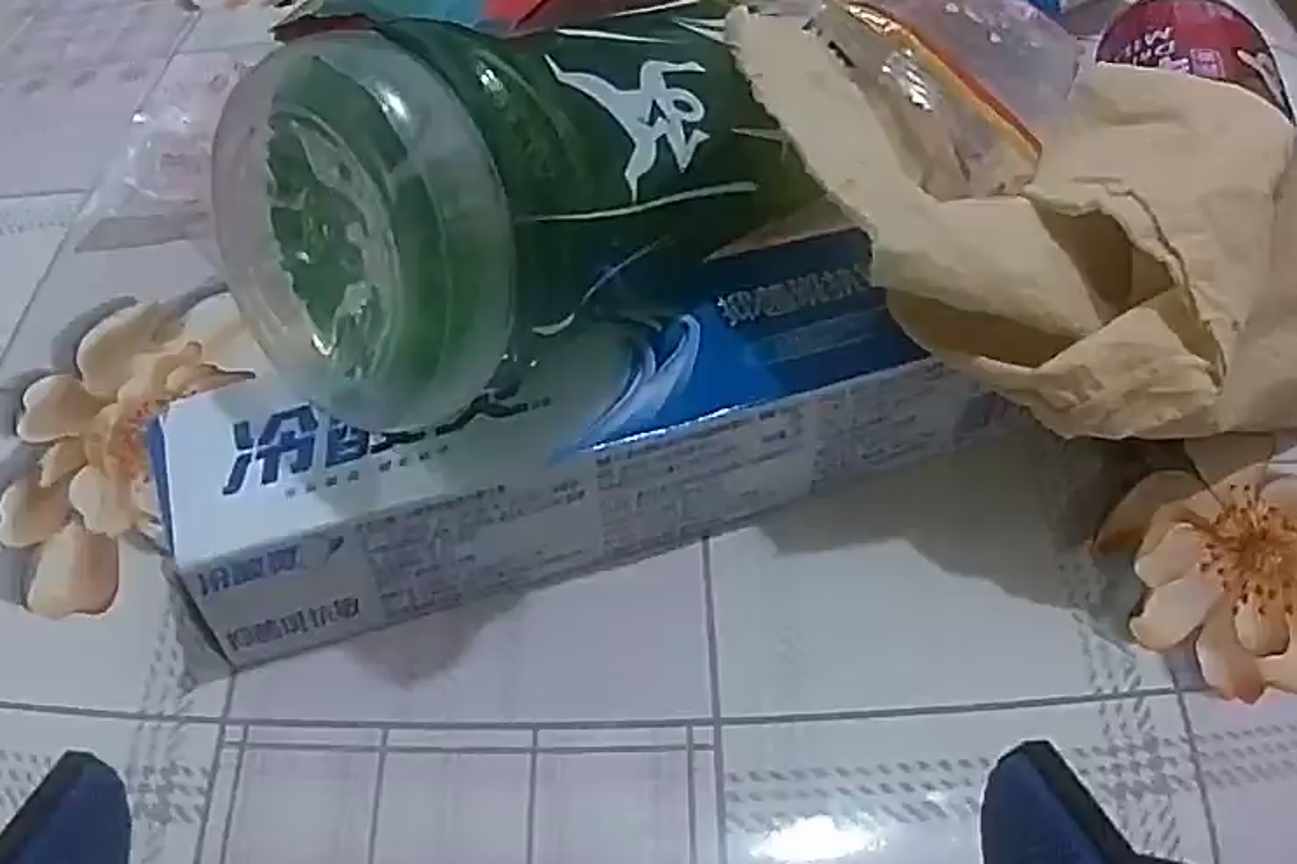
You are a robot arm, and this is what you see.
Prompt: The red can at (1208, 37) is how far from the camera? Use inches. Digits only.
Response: 9.9

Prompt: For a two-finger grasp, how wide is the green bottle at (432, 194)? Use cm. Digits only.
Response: 5.8

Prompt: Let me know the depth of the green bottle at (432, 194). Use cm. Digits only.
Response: 15.8

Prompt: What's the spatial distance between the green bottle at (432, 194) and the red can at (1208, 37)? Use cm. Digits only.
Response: 24.1

